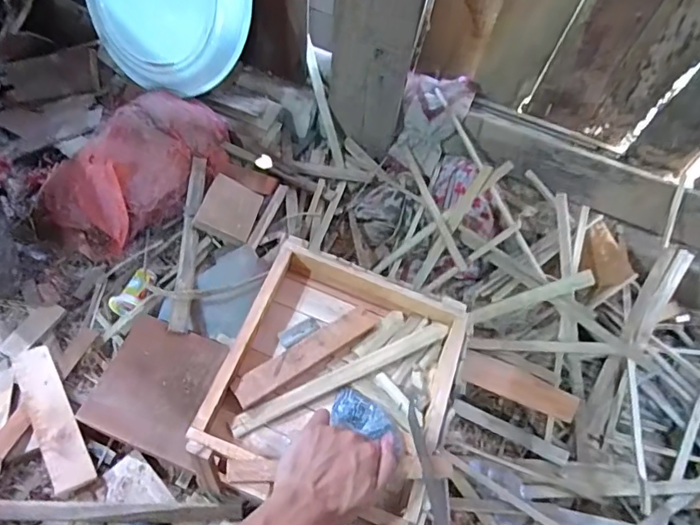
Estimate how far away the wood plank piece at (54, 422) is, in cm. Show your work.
Edge pixels: (29, 349), (78, 491)
True span ≈ 23.2 cm
Span in the image = sqrt((78 - 29)^2 + (491 - 349)^2) = 150 px
Focal length ≈ 480 px
Depth = focal length * true span / span in the image = 480 * 23.2 / 150 = 74.2 cm
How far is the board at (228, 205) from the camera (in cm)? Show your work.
Edge pixels: (242, 184), (215, 237)
True span ≈ 11.4 cm
Span in the image = sqrt((242 - 215)^2 + (237 - 184)^2) = 59 px
Depth = focal length * true span / span in the image = 480 * 11.4 / 59 = 92.7 cm
